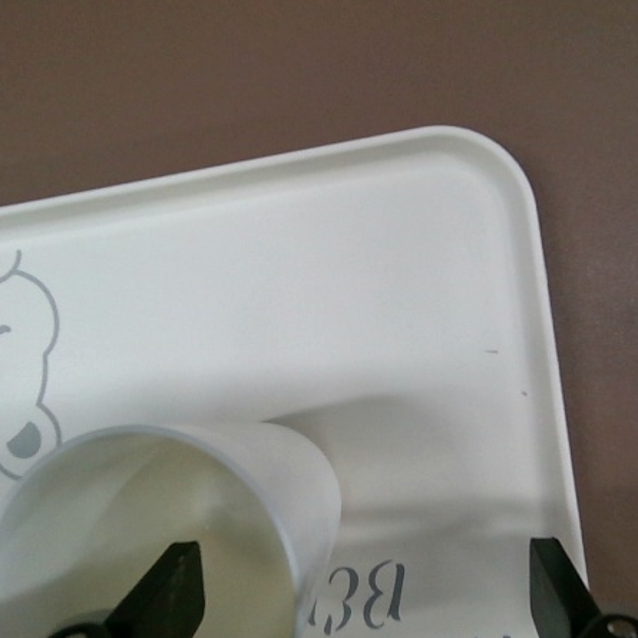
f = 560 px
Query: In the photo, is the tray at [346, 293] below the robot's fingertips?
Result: No.
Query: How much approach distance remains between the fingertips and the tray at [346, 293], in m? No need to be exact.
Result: The axial distance from the jaws to the tray at [346, 293] is 0.05 m.
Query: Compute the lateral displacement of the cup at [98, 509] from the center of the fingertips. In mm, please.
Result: The lateral shift required before the jaws line up with the cup at [98, 509] is 82 mm to the left.
